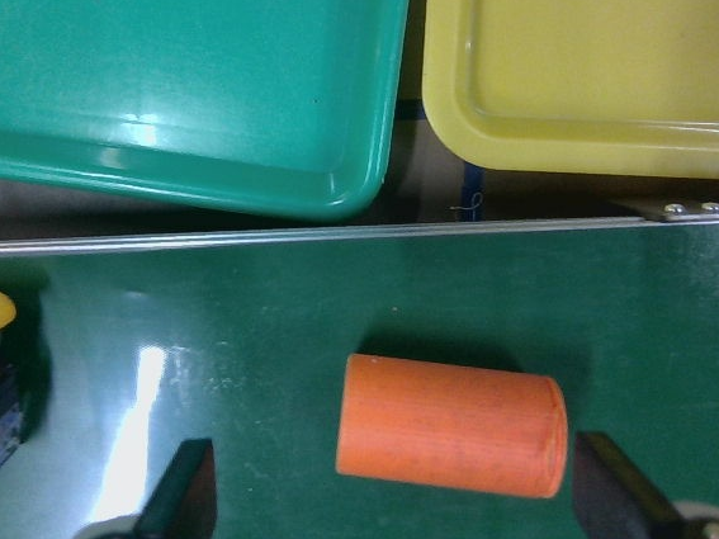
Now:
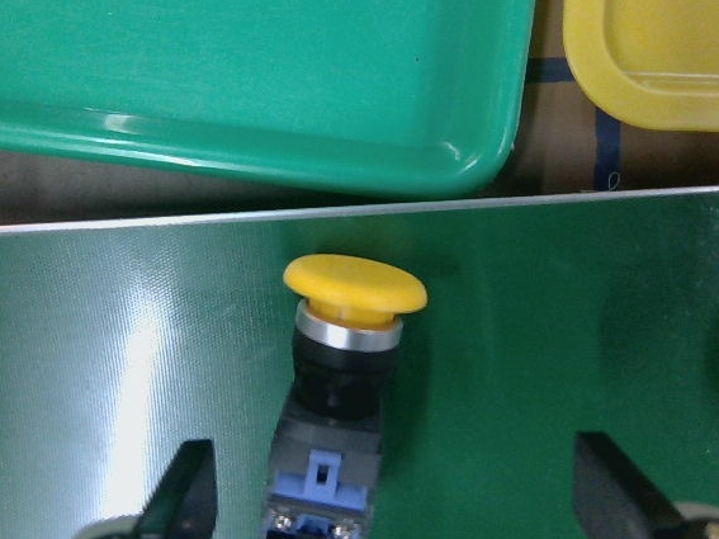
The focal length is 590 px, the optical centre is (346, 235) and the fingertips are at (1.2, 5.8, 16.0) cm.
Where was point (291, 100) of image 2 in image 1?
[214, 132]
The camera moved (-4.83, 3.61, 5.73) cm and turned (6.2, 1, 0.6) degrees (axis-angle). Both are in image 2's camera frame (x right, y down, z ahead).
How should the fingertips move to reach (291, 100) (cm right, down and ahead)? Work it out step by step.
Match in image 1: (214, 132)
Lens distortion: small
Without the rotation = (214, 132) rotated by (-6.2, -1, -0.6) degrees = (204, 198)
Parallax in y = 198 - 100 = 98 px
Pixels from centre = 198 - 235 = -37 px
Depth = (focal length * move down - pixels from centre * move ahead) / parallax = (590 * 3.61 - (-37) * 5.73) / 98 = (2129.9 - (-212.01)) / 98 = 2341.91 / 98 = 23.9 cm
Right of the camera = (x - centre x) * depth / focal length = (291 - 346) * 23.9 / 590 = -2.2 cm
Down from the camera = (y - centre y) * depth / focal length = (100 - 235) * 23.9 / 590 = -5.5 cm
From the fingertips = (right, down, depth) - fingertips = (-2.2, -5.5, 23.9) - (1.2, 5.8, 16.0) = (-3.4, -11.3, 7.9) cm
Between the fingers? no
